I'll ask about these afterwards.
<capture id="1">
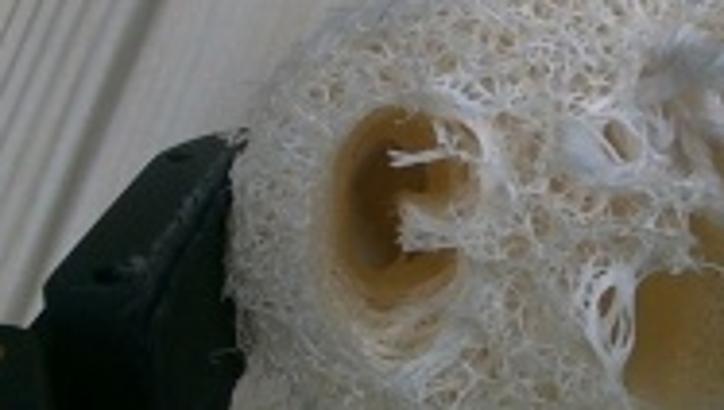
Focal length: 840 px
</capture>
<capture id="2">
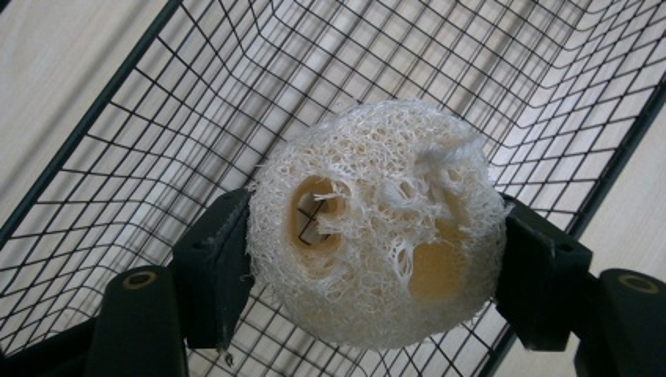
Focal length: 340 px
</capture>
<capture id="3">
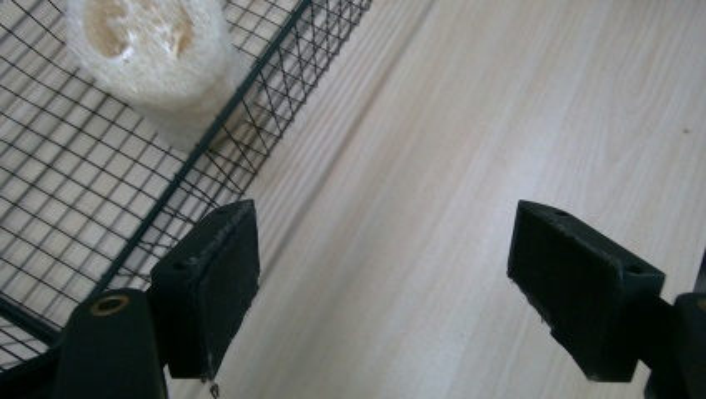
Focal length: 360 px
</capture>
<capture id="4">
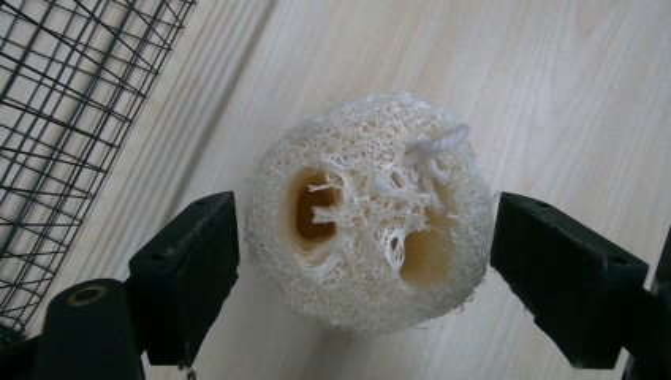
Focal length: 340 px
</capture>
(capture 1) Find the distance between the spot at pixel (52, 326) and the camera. Roughly 7.0 centimeters
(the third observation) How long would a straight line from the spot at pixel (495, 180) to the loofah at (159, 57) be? Roughly 18.4 centimeters
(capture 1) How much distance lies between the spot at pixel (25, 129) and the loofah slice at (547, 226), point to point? Roughly 14.0 centimeters
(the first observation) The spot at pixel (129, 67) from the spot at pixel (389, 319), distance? Roughly 12.2 centimeters
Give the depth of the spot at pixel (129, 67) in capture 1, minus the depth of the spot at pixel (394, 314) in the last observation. 9.0 centimeters
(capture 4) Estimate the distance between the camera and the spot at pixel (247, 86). Roughly 16.7 centimeters
